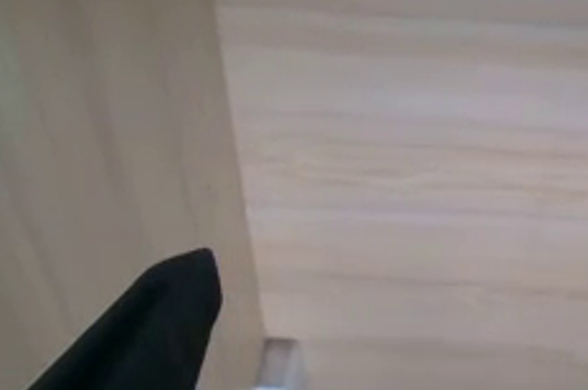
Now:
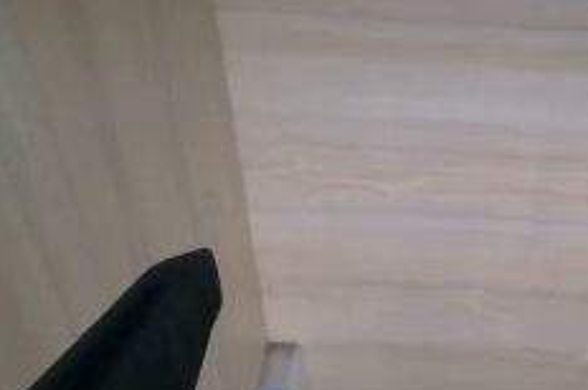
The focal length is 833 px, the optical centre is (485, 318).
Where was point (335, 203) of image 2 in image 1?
[333, 200]
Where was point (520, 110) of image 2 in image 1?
[520, 106]
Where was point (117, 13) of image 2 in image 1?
[113, 8]
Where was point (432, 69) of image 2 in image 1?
[430, 65]
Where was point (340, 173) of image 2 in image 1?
[338, 169]
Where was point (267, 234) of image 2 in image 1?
[264, 230]
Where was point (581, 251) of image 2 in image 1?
[580, 249]
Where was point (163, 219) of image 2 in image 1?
[159, 215]
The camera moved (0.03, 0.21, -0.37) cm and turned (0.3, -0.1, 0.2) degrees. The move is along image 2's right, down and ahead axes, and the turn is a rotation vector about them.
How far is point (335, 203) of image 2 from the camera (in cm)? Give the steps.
In image 1: (333, 200)
Lens distortion: small
With the camera's turn undone = (333, 200) rotated by (-0.3, 0.1, -0.2) degrees = (334, 205)
Parallax in y = 205 - 203 = 2 px, too small to triangulate
Depth by eye ≈ 89.6 cm
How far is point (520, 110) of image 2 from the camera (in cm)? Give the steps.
In image 1: (520, 106)
Lens distortion: small
With the camera's turn undone = (520, 106) rotated by (-0.3, 0.1, -0.2) degrees = (521, 110)
Parallax in x = 521 - 520 = 1 px, too small to triangulate
Depth by eye ≈ 82.2 cm
